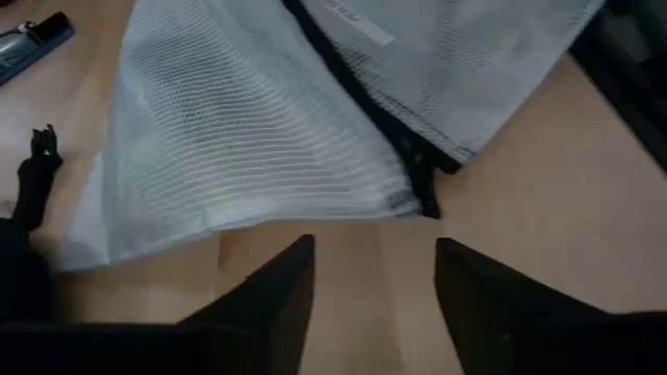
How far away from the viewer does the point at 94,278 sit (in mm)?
199

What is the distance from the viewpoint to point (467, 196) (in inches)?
6.08

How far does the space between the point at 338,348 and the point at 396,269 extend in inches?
1.62

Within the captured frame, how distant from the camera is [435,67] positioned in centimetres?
19.6

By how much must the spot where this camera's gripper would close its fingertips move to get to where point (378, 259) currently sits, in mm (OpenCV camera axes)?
(9, 12, 43)

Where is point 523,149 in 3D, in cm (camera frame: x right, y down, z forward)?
(8.8, -1.9, 15.7)

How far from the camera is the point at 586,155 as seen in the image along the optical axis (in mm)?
146

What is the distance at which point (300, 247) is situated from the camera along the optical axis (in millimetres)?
94

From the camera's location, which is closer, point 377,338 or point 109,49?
point 377,338

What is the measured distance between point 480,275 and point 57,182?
0.312 meters

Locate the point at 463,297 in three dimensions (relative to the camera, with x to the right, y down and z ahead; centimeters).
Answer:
(2.9, 2.4, 7.6)

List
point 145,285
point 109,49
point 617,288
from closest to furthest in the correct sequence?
point 617,288 < point 145,285 < point 109,49

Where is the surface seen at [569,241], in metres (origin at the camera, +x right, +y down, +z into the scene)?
(0.092, 0.020, 0.132)

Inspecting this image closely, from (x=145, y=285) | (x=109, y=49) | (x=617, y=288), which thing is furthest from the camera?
(x=109, y=49)

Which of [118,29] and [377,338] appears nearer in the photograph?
[377,338]

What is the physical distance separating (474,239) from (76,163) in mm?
296

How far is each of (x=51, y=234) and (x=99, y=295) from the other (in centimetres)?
7.8

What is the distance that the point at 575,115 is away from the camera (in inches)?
6.18

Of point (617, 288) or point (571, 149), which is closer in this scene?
point (617, 288)

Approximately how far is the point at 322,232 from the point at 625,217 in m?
0.126

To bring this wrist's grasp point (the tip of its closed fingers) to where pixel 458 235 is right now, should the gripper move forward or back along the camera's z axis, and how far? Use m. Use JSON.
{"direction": "forward", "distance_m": 0.037}

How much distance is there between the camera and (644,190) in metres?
0.132

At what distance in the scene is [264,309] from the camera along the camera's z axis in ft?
0.198

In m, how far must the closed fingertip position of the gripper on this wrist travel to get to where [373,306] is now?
0.045

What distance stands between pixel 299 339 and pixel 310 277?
0.59 inches

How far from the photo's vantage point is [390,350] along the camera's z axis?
133 millimetres

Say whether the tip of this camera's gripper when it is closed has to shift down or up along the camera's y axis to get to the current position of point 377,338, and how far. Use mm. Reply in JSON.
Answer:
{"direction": "down", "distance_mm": 41}
